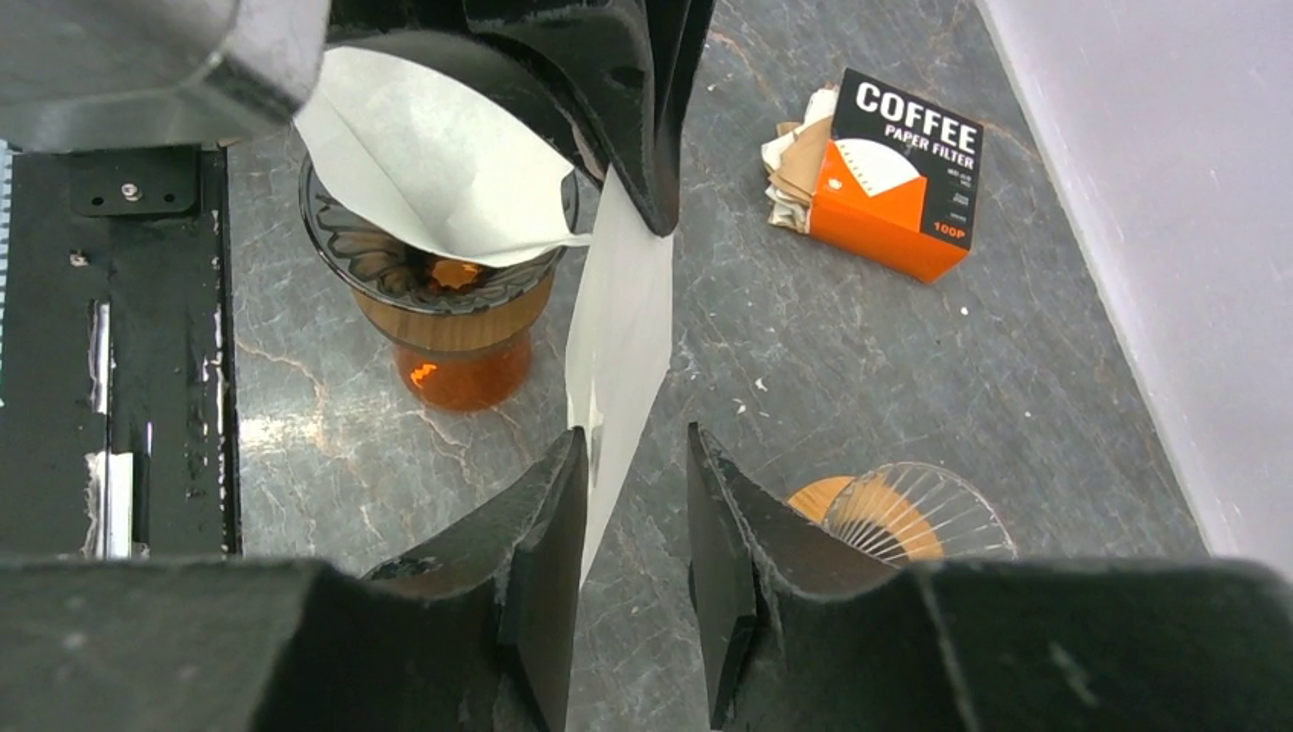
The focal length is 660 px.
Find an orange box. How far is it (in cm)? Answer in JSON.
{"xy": [895, 191], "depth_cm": 50.8}
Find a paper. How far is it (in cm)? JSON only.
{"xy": [433, 163], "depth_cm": 28.9}
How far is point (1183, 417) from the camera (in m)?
0.56
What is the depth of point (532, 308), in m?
0.31
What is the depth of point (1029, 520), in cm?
50.6
